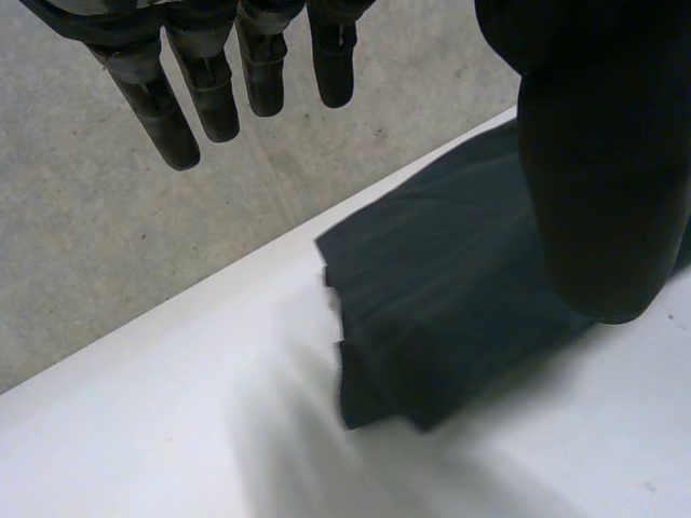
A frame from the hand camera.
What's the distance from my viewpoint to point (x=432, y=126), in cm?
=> 78.6 cm
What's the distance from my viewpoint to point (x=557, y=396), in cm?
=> 19.0 cm
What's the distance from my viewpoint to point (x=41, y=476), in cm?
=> 31.6 cm
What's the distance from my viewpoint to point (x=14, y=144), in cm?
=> 53.3 cm
